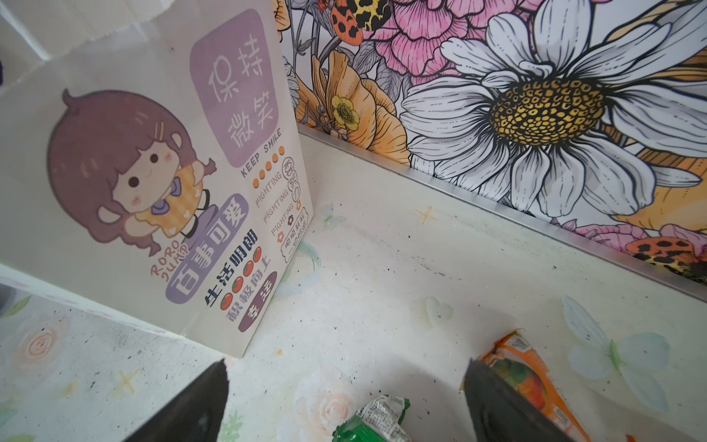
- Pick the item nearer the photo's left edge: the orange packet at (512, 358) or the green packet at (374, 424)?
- the green packet
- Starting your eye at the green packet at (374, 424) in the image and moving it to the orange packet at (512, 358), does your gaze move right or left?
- right
